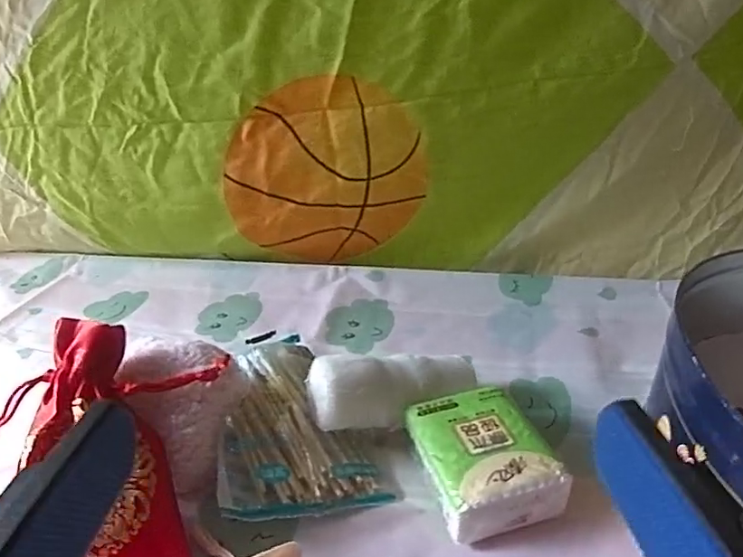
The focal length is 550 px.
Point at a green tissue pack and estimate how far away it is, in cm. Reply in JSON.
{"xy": [484, 461], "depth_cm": 20.1}
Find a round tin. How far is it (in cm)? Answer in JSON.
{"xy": [717, 404], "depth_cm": 15.8}
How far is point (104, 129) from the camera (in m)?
0.39
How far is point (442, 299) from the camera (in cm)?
38.4
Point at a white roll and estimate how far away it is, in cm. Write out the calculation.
Location: (389, 389)
Opposite edges: (394, 355), (395, 430)
Size in the image = sqrt((395 - 394)**2 + (430 - 355)**2) = 75 px
True size ~ 3.5 cm
Distance from the camera = focal length * true size / size in the image = 550 * 3.5 / 75 = 25.7 cm
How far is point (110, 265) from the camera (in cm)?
44.7
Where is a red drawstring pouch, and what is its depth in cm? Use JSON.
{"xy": [157, 495], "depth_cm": 18.3}
